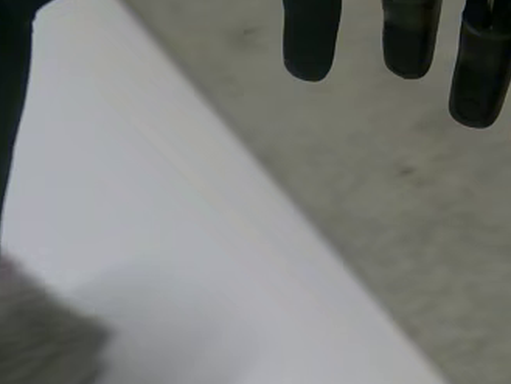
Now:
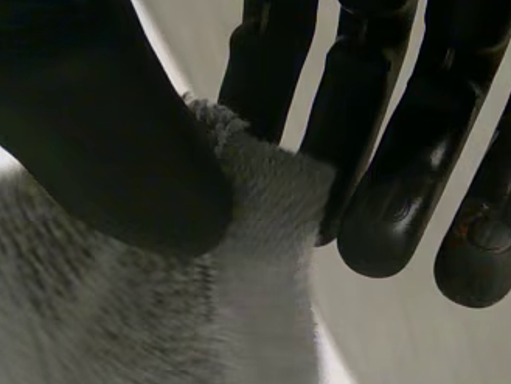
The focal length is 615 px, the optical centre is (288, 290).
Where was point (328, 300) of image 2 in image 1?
[389, 290]
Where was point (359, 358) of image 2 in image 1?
[432, 343]
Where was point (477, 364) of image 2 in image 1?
out of view
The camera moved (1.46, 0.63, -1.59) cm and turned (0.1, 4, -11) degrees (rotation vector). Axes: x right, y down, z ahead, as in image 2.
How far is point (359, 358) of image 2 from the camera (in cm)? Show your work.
Match in image 1: (432, 343)
Lens distortion: small
With the camera's turn undone = (432, 343) rotated by (-0.1, -4, 11) degrees = (375, 365)
Shift in x = 375 - 359 = 16 px
Pixels from centre = 375 - 288 = 87 px
Depth = (focal length * move right - pixels from centre * move ahead) / shift = (615 * 1.46 - 87 * (-1.59)) / 16 = (897.9 - (-138.33)) / 16 = 1036.23 / 16 = 64.8 cm
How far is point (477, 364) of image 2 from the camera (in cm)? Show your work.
Match in image 1: out of view, so can't triangulate
Depth ~ 62.9 cm
